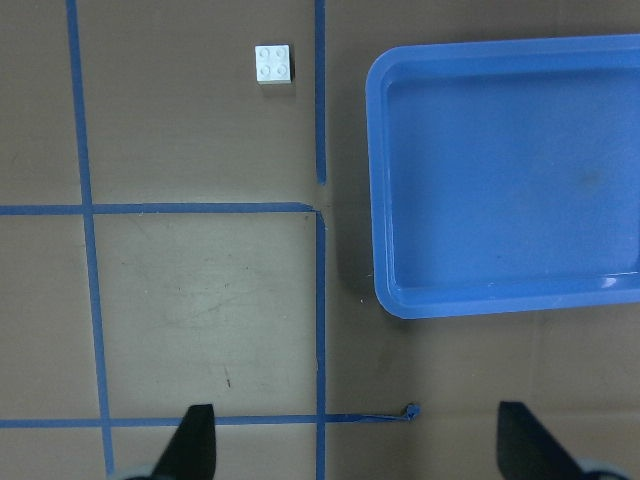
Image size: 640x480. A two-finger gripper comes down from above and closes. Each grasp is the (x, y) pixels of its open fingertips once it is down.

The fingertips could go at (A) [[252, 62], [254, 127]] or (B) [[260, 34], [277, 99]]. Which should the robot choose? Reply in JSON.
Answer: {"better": "B", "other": "finger_hits_object"}

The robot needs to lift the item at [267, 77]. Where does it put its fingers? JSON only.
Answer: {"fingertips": [[246, 67], [300, 66]]}

